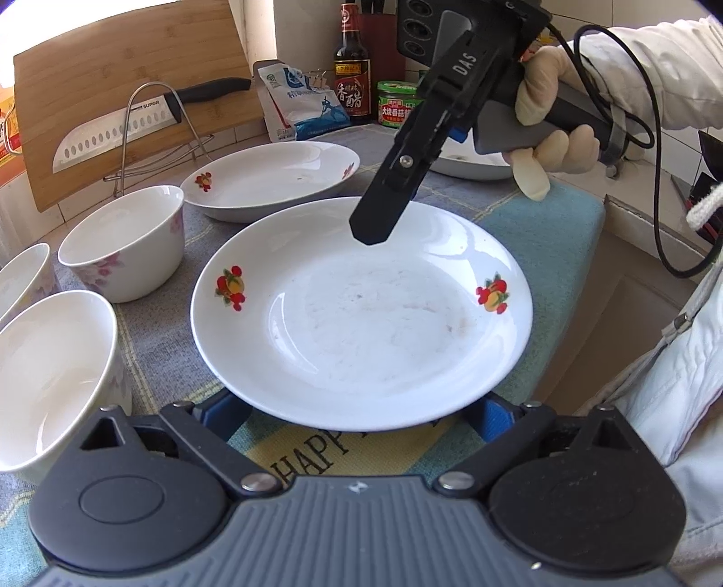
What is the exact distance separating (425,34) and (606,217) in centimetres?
38.8

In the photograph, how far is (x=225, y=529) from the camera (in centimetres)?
4.5

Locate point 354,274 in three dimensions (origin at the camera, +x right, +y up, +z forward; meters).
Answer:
(-0.002, 0.018, 0.213)

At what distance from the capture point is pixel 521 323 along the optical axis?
138mm

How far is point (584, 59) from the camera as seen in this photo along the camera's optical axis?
0.146 meters

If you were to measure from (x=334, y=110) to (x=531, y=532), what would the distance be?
1.938 feet

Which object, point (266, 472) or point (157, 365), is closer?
point (266, 472)

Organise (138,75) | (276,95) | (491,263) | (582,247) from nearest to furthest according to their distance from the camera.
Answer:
(491,263), (582,247), (138,75), (276,95)

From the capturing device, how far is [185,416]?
8.6 centimetres

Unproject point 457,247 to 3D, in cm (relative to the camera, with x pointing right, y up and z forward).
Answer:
(6.2, 3.4, 20.0)

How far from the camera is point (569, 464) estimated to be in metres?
0.057

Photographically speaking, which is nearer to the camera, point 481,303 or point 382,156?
point 481,303

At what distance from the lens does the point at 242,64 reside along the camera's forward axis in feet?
1.302

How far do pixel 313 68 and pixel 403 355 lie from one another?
0.637 m

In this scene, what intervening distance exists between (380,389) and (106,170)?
0.415m

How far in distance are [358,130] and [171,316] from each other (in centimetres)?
45.8

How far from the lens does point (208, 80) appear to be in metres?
0.370

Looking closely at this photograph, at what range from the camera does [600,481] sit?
0.049 m

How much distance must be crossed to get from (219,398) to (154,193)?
0.214m

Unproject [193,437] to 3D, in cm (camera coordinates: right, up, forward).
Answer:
(-4.3, -3.5, 7.4)

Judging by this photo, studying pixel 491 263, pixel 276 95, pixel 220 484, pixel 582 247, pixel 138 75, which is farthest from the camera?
pixel 276 95

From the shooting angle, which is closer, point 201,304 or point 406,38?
point 201,304

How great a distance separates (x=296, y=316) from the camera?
18.8cm
